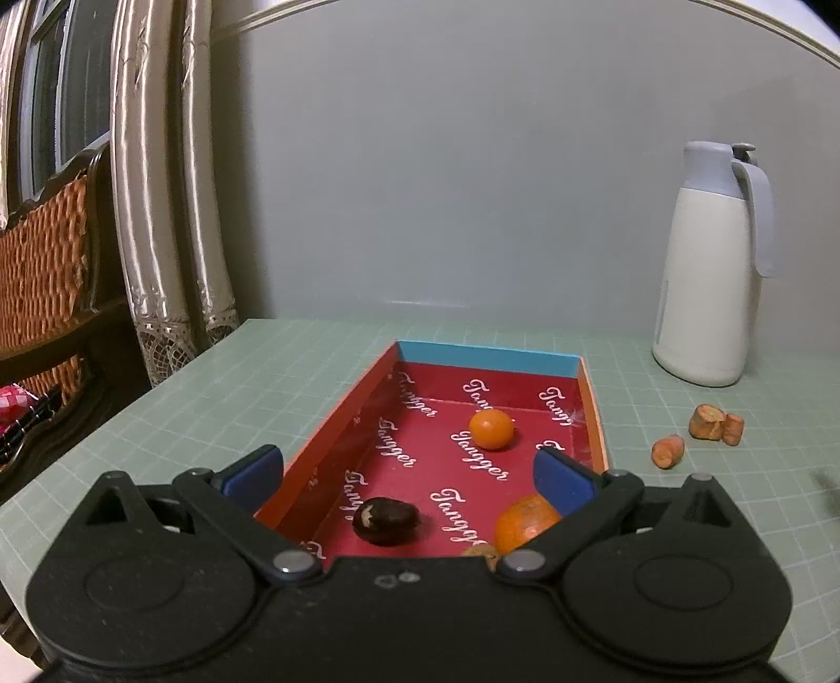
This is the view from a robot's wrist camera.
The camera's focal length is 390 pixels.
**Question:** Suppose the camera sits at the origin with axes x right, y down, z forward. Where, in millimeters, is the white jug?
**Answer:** (310, -137, 277)

